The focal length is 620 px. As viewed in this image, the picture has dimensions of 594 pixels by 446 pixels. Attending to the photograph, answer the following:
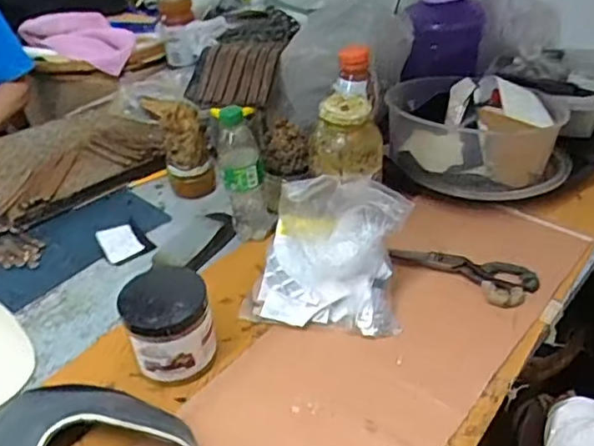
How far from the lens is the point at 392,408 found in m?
0.625

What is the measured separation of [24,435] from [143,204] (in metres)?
0.406

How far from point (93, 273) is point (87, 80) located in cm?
56.5

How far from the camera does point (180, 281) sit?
64.6 centimetres

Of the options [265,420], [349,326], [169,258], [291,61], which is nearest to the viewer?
[265,420]

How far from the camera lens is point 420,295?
0.753 m

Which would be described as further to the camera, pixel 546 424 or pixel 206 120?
pixel 206 120

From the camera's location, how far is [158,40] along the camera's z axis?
1.309m

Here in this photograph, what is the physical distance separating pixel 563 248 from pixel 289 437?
0.475 m

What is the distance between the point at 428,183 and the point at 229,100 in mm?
308

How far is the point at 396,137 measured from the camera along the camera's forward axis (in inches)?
37.22

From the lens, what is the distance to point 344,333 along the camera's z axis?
27.85 inches

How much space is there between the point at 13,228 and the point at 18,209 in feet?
0.093

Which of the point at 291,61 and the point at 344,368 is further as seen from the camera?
the point at 291,61

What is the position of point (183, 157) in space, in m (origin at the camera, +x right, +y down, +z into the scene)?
(-0.164, -0.094, 0.898)

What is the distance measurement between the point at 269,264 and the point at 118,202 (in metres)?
0.300

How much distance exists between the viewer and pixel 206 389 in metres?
0.649

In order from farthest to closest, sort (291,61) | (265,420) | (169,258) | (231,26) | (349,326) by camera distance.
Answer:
(231,26) > (291,61) > (169,258) > (349,326) > (265,420)

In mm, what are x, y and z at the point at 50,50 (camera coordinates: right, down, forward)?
(-513, -359, 1296)

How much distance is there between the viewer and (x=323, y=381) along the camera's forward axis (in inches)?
25.76

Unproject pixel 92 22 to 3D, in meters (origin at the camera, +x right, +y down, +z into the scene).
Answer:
(-0.422, -0.414, 1.287)

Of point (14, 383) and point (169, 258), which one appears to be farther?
point (169, 258)

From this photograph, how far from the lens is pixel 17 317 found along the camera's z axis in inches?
29.91
